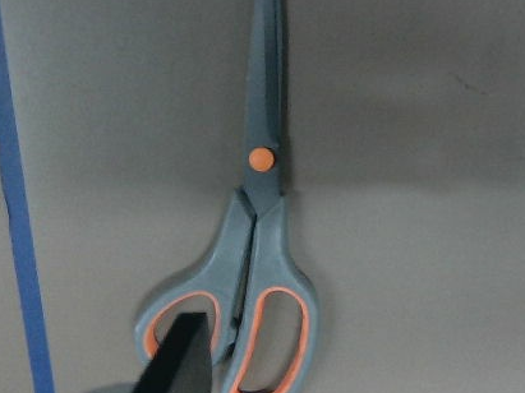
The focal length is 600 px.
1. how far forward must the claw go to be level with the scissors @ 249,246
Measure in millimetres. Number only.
86
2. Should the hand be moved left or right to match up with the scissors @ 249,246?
left
